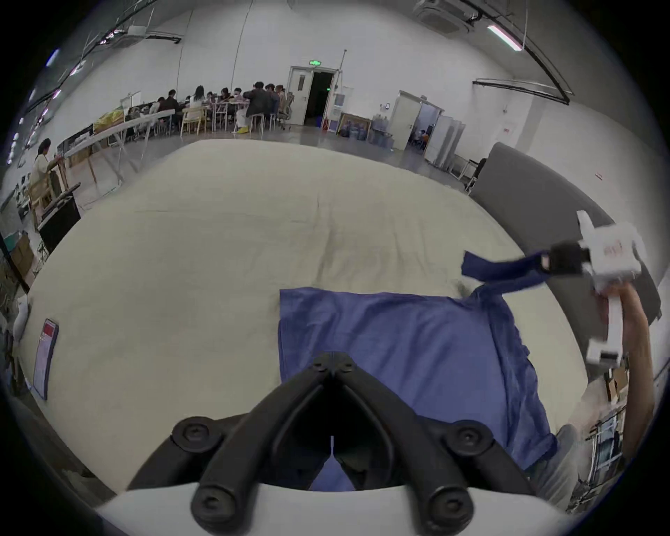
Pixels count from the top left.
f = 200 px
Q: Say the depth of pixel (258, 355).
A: 0.7 feet
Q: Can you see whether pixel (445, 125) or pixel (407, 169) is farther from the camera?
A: pixel (445, 125)
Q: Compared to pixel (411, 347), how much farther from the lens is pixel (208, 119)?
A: 10.1 feet
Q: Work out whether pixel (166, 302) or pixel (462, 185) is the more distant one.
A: pixel (462, 185)
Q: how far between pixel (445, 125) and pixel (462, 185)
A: 7.0 feet
